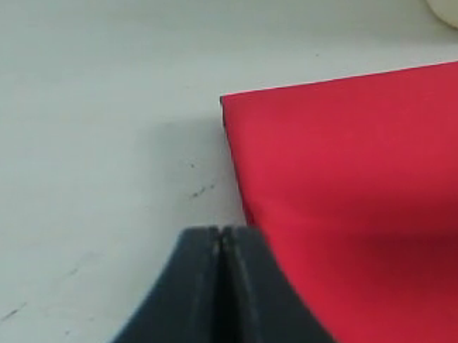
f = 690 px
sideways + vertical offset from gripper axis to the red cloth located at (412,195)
9.6 cm to the right, then 9.9 cm down.
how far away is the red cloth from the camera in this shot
34.9 cm.
